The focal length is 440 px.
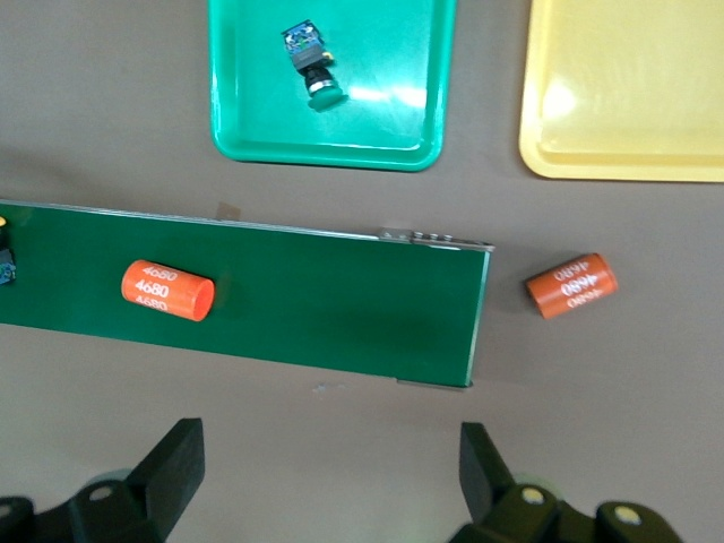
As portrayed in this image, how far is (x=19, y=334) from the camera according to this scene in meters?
0.620

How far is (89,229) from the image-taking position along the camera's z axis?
0.481m

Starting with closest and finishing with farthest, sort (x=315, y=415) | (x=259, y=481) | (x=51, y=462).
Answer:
1. (x=315, y=415)
2. (x=259, y=481)
3. (x=51, y=462)

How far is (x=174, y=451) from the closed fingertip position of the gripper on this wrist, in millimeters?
58

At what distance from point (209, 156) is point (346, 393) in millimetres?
339

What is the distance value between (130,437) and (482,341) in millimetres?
526

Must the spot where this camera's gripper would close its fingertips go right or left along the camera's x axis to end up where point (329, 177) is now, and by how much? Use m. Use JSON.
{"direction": "left", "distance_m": 0.030}

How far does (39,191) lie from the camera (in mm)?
558

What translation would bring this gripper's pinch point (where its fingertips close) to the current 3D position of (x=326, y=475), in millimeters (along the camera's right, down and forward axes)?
(-43, 223, 446)

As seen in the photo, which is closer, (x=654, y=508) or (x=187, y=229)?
(x=187, y=229)

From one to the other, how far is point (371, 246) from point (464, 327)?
0.128m

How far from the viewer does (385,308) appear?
458 millimetres

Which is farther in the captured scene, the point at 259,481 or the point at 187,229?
the point at 259,481

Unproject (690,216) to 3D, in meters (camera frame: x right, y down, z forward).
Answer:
(0.344, -0.060, 0.458)

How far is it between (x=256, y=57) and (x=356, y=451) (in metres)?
0.505

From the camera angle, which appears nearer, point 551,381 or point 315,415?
point 551,381

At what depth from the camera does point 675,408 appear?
51.4 centimetres

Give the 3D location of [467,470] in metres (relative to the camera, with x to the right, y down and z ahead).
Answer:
(0.032, 0.062, 0.136)

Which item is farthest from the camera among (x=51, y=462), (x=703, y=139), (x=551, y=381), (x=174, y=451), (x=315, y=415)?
(x=51, y=462)

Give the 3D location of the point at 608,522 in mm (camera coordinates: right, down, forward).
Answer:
(53, 54, 94)

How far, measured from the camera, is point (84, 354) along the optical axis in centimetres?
61.4

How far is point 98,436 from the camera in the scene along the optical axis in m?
0.649

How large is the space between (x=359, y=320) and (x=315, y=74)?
10.17 inches

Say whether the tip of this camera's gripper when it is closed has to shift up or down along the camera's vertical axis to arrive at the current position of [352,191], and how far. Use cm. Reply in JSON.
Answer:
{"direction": "up", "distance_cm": 15.3}

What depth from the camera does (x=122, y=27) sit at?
490 mm

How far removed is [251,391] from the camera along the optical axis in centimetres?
59.0

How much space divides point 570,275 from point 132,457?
25.84 inches
